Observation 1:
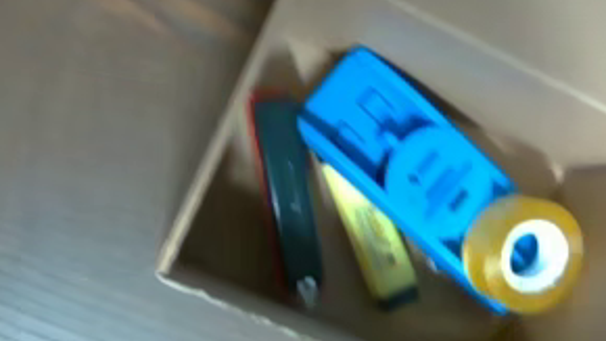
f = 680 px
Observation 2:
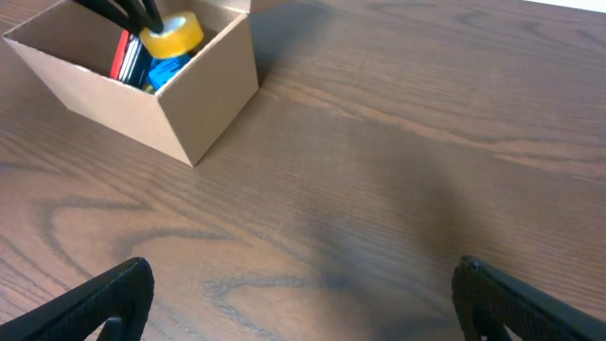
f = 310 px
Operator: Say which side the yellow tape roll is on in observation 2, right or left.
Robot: Left.
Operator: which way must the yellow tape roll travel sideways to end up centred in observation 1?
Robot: Left.
